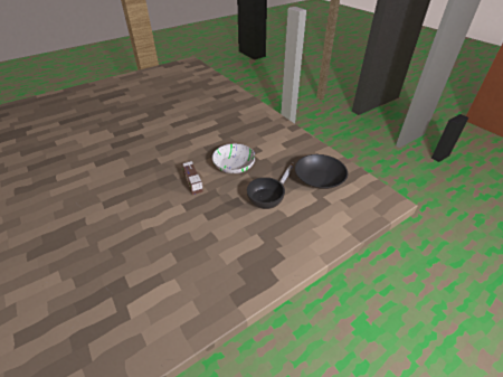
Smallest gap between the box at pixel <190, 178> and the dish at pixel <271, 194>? 109 mm.
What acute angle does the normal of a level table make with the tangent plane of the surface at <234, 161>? 90 deg.
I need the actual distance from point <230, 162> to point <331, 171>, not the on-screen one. 262 mm.
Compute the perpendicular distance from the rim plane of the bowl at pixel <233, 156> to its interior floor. 25 mm.
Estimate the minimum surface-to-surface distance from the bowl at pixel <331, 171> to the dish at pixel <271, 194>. 49 mm.
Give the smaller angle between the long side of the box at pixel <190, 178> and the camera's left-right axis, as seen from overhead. 67 deg.
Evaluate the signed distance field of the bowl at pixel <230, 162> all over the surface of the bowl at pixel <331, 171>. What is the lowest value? 105 mm.
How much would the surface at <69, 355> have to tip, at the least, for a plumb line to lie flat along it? 90 deg.
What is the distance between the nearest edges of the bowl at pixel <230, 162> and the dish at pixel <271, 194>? 50 mm.
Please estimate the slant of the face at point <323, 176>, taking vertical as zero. 89 deg.
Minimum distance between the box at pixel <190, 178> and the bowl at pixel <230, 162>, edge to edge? 52 mm.
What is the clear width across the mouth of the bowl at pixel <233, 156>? 109 mm.
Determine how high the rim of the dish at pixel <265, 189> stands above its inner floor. 27 mm.
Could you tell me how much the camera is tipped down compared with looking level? 44 deg.
